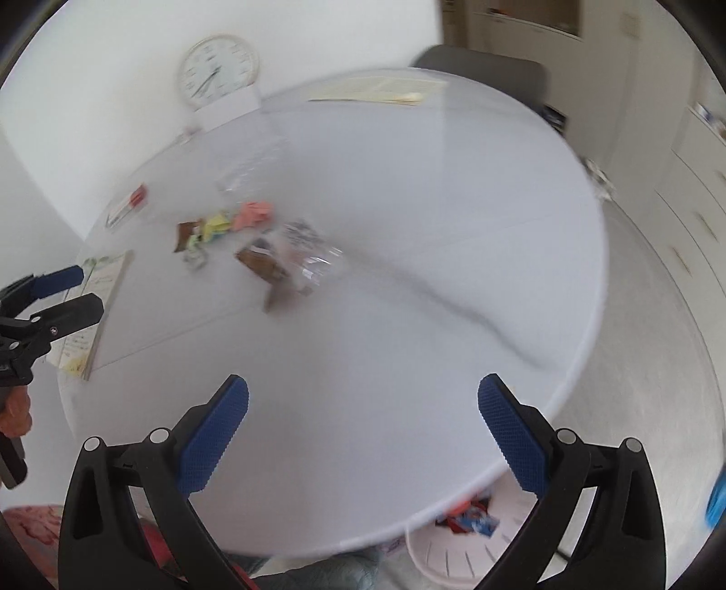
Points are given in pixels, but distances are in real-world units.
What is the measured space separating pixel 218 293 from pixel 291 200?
161 mm

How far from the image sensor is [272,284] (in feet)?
0.956

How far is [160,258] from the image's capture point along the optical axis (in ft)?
1.191

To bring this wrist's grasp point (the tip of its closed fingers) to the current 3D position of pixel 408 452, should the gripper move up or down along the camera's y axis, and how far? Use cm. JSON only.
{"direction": "down", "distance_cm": 8.1}

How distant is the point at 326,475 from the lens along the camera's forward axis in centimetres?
18.9

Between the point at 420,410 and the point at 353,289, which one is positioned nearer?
the point at 420,410

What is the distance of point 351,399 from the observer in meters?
0.219

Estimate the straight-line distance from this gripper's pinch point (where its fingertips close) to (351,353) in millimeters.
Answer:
111

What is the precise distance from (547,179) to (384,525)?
458 millimetres

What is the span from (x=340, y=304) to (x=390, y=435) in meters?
0.129

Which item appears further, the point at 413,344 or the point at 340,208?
the point at 340,208

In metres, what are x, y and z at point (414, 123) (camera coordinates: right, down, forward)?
(0.096, -0.323, 0.436)

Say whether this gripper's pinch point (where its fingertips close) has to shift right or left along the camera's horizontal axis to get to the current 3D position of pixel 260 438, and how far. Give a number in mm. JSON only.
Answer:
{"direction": "left", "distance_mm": 90}

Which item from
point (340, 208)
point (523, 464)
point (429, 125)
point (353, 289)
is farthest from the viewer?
point (429, 125)

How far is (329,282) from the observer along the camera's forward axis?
0.921 ft

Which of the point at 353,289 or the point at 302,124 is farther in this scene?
the point at 302,124

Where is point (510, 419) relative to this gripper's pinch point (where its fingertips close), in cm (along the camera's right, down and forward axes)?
(4.9, 0.5, -5.0)

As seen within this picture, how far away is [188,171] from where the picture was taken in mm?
512

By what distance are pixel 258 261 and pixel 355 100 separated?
506 mm

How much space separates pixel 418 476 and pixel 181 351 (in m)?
0.276

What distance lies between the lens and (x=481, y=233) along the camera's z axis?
28.3cm

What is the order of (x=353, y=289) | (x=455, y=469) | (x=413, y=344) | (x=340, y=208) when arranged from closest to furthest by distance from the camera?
(x=455, y=469)
(x=413, y=344)
(x=353, y=289)
(x=340, y=208)

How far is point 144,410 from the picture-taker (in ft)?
0.775

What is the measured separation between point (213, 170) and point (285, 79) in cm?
47.3

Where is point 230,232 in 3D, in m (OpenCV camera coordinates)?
(-0.185, -0.094, 0.353)

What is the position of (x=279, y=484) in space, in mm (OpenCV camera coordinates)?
(-69, 154, 188)

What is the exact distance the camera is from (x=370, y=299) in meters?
0.263
